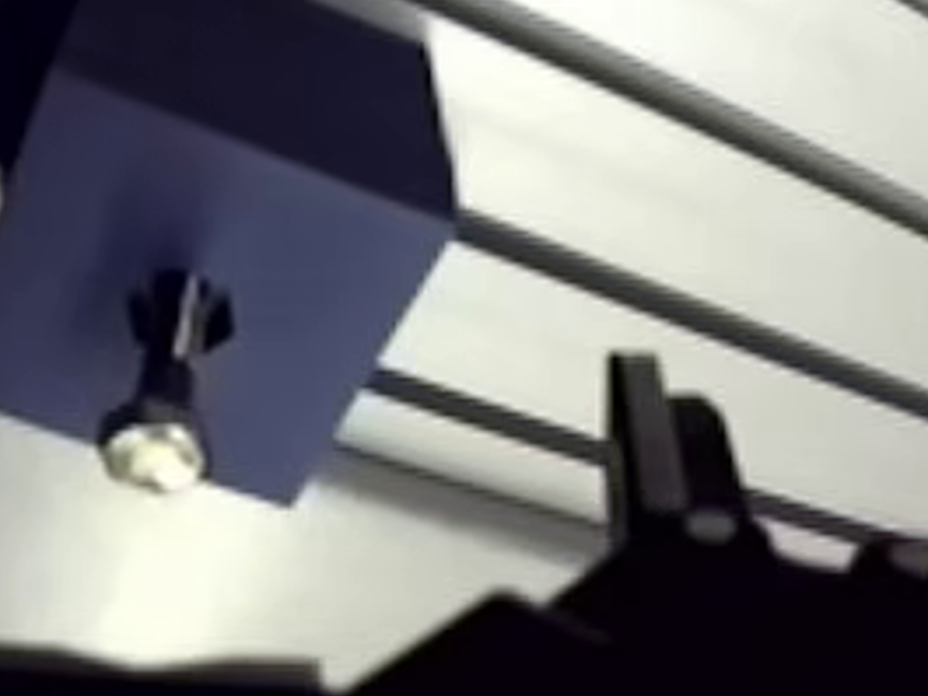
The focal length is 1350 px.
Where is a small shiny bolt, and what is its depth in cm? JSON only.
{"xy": [155, 463], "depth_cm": 20.7}
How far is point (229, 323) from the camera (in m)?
0.23
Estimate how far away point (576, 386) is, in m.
0.34
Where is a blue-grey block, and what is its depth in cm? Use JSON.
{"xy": [229, 155], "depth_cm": 21.8}
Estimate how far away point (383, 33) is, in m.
0.28
